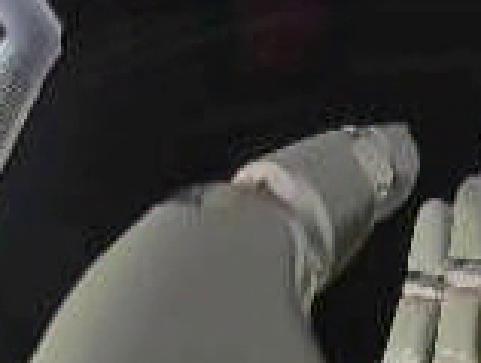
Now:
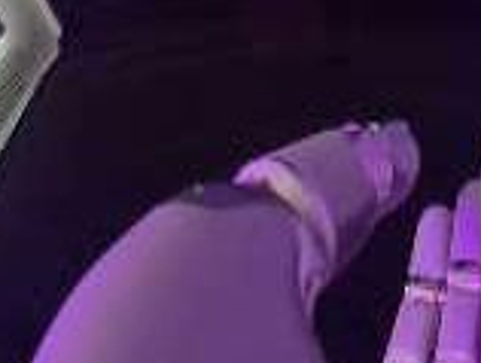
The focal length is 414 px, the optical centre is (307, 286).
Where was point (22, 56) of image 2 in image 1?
[25, 57]
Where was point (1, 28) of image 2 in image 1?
[2, 32]
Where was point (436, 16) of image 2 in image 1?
out of view
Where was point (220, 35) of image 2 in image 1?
[222, 14]
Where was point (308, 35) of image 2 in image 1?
[310, 5]
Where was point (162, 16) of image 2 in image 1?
[162, 3]
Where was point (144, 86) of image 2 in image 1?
[149, 73]
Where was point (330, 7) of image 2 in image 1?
out of view
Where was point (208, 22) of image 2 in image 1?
[209, 4]
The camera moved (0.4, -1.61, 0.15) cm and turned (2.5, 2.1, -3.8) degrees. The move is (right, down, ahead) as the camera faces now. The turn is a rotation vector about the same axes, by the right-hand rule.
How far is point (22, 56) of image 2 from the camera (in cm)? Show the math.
In image 1: (25, 57)
Lens distortion: too large to triangulate
Depth by eye ≈ 148.9 cm
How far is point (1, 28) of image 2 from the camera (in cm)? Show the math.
In image 1: (2, 32)
Lens distortion: too large to triangulate
Depth by eye ≈ 140.0 cm
